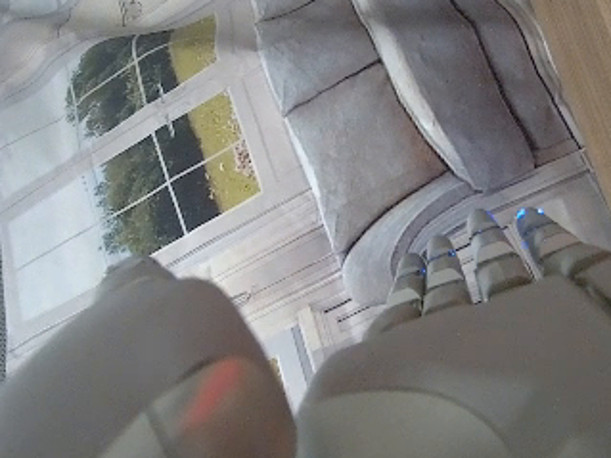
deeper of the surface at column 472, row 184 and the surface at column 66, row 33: surface at column 66, row 33
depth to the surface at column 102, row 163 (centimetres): 71.4
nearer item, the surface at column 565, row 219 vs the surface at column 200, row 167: surface at column 565, row 219
